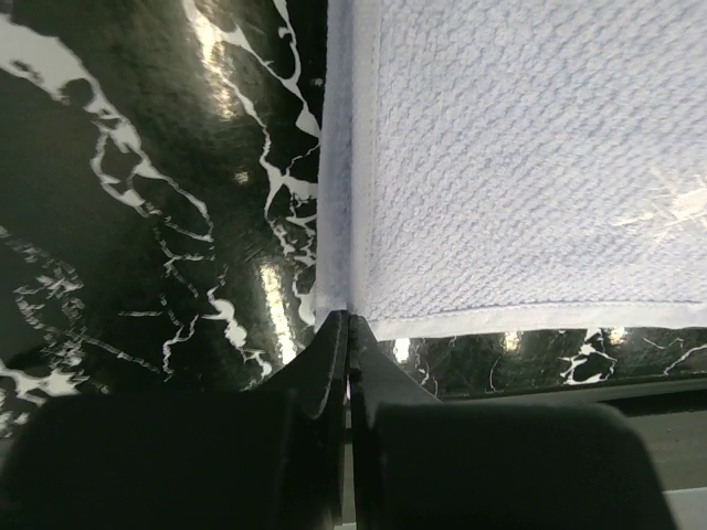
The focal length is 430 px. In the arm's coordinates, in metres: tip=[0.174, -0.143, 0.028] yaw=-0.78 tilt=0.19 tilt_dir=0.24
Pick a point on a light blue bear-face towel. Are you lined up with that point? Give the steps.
Light blue bear-face towel: at (514, 176)
Going straight down, the gripper lands at: (346, 298)
Offset right in the picture ~ 0.052 m
Offset up in the picture ~ 0.047 m
Picture right, in the arm's axes = (cos(yaw), sin(yaw)) = (cos(-0.78), sin(-0.78)) = (0.711, -0.703)
Picture up, in the arm's axes = (-sin(yaw), cos(yaw)) = (0.703, 0.711)
Move = offset right * picture right + offset up * picture up = 0.052 * (0.711, -0.703) + 0.047 * (0.703, 0.711) = (0.070, -0.003) m
New position = tip + move = (0.174, -0.143) + (0.070, -0.003) = (0.244, -0.146) m
Length of the move = sqrt(0.070**2 + (-0.003)**2) = 0.070 m
Lined up (within 0.02 m)? 0.070 >= 0.02, so no
